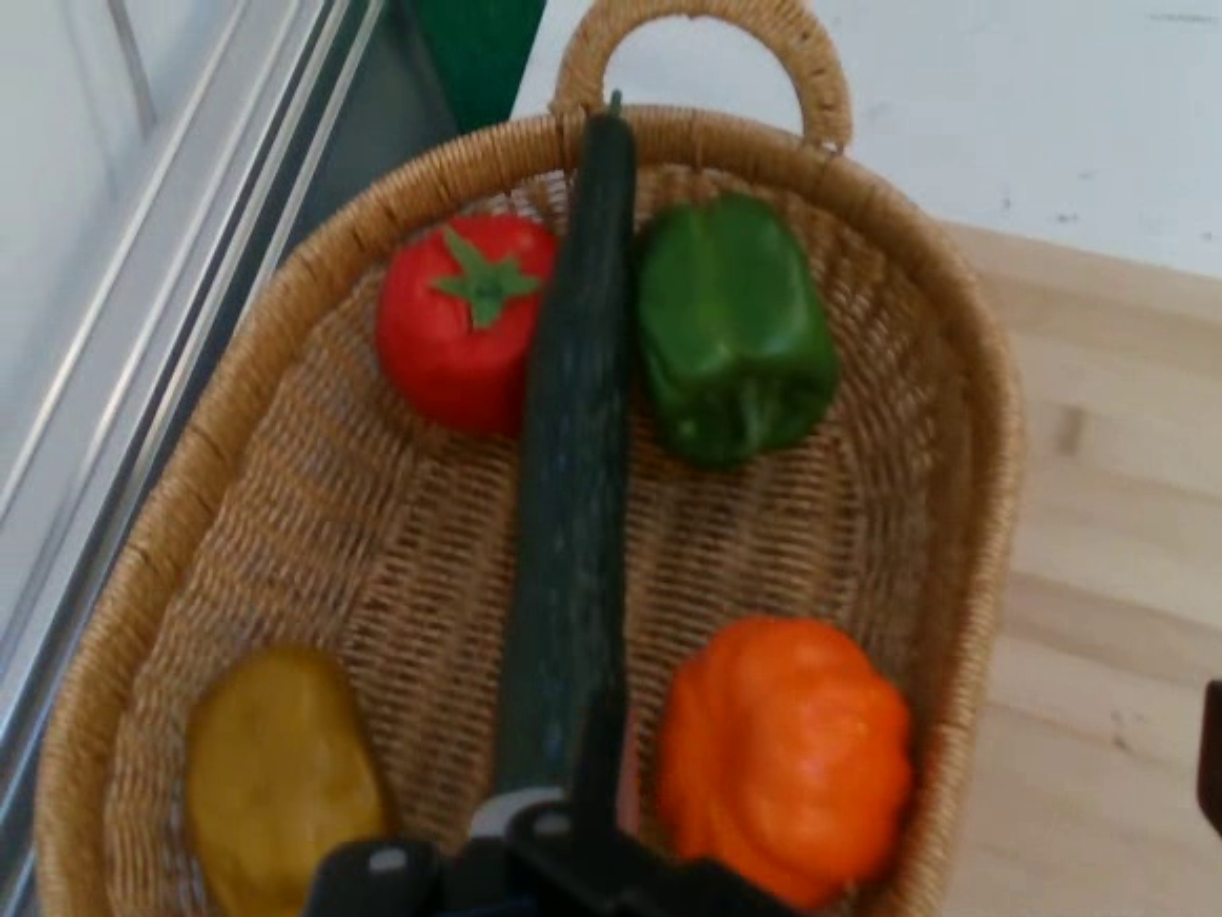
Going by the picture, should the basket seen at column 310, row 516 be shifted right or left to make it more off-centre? Left
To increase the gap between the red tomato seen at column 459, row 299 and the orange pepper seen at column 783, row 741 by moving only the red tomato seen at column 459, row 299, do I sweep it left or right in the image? Left
